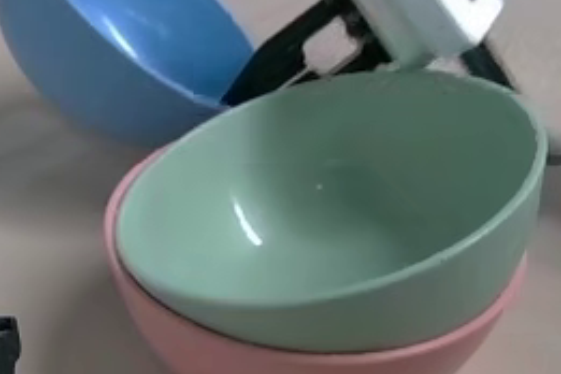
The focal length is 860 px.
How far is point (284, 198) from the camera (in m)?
0.33
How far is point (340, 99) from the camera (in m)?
0.32
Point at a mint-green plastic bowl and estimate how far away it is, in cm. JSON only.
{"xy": [349, 213], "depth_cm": 32.1}
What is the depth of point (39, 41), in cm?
33.5
